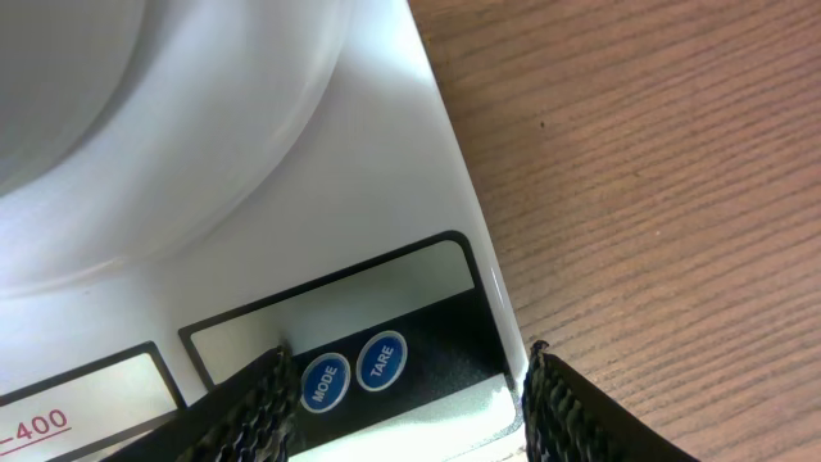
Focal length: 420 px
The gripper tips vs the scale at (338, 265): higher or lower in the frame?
In the frame, the gripper tips appear lower than the scale at (338, 265).

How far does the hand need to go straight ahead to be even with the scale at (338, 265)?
10 millimeters in the pointing direction.

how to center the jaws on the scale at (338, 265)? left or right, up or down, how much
It needs 16 millimeters left and 24 millimeters up.

